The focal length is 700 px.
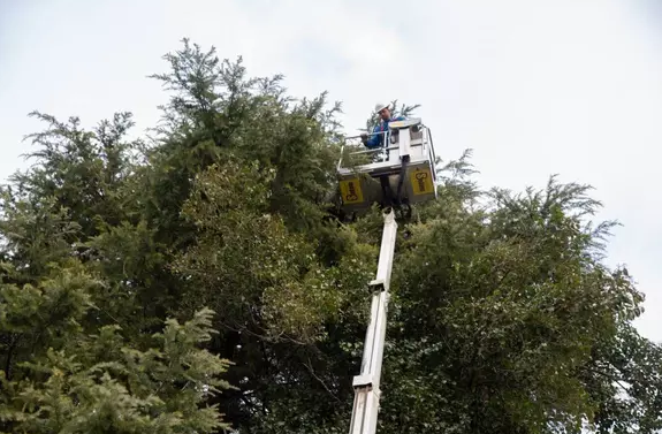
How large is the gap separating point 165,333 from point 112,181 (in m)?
7.73

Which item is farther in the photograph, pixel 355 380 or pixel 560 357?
pixel 560 357

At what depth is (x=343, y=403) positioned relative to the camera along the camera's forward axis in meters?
11.8

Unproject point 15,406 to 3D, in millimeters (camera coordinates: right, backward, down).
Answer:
(-3891, -8626, 2343)

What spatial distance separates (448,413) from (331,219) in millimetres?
4340

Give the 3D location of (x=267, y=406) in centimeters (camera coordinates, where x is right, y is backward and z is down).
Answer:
(-111, -1234, 334)

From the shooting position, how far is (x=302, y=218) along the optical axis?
12684 millimetres

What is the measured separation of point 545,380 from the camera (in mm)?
11713

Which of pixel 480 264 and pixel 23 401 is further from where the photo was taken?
pixel 480 264

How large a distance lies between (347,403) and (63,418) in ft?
19.6

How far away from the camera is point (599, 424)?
1433 centimetres

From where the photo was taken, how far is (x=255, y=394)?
12959mm

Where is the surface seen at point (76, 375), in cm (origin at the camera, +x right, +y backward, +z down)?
(-264, -726, 165)

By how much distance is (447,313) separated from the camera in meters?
12.3

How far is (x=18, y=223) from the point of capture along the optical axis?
991cm

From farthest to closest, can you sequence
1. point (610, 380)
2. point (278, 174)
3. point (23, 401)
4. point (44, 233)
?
point (610, 380) > point (278, 174) > point (44, 233) > point (23, 401)

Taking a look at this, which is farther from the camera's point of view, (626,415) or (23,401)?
(626,415)

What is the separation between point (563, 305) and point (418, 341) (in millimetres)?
2541

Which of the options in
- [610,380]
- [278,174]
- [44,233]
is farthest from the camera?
[610,380]

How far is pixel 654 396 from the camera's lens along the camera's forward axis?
14732 millimetres

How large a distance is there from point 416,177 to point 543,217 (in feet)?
9.33

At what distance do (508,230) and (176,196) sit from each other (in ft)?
21.2

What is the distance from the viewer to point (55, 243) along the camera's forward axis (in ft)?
34.1
